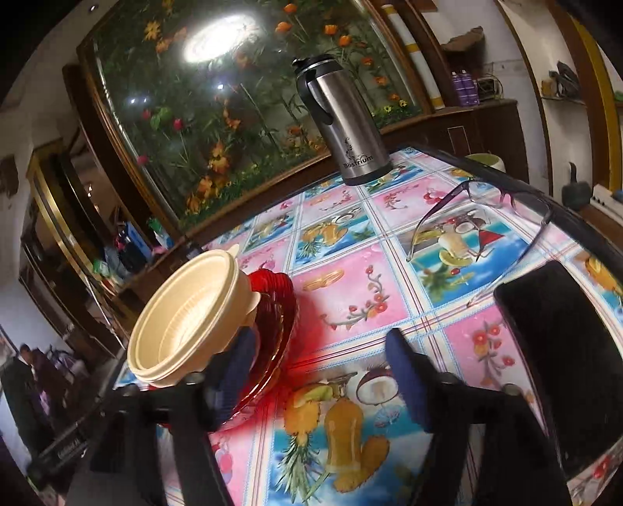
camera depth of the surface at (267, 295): 0.211 m
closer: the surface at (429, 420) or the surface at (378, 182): The surface at (429, 420)
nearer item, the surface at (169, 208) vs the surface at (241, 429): The surface at (241, 429)
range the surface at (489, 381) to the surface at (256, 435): 0.180 m
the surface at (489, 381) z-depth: 0.112 m
